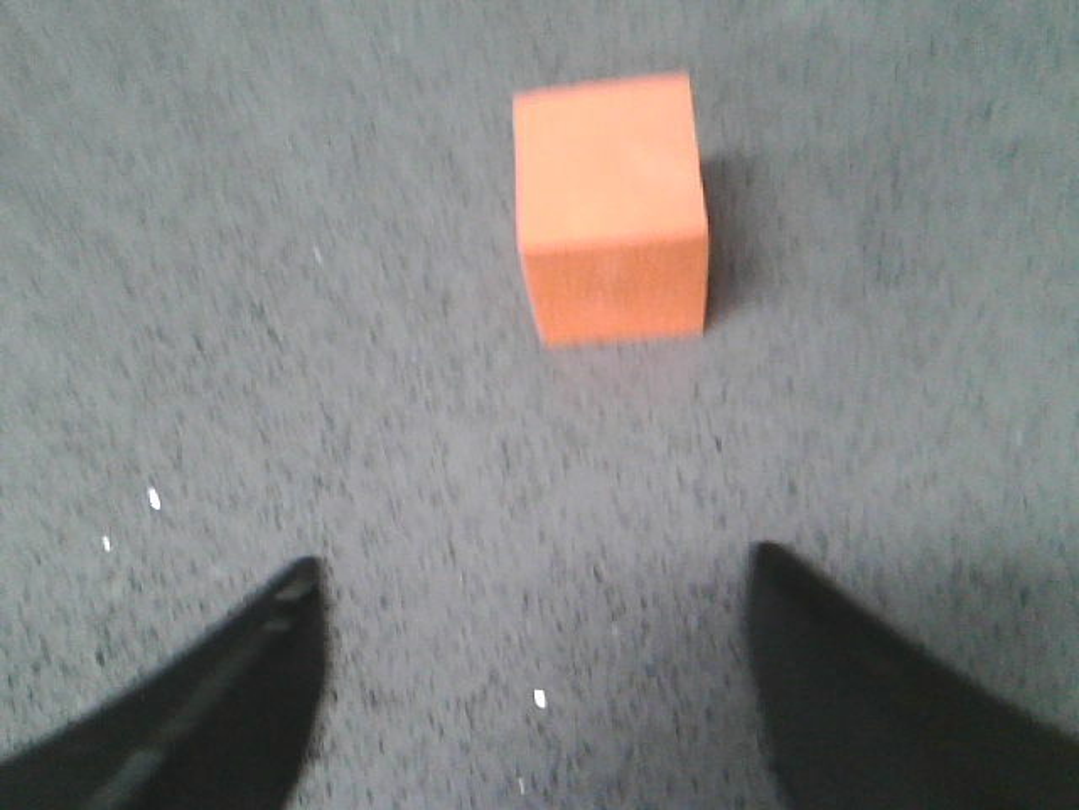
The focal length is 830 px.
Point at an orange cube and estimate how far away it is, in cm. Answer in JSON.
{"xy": [612, 220], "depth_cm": 25.5}
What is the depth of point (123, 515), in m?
0.300
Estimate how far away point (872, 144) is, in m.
0.333
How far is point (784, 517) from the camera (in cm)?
26.6
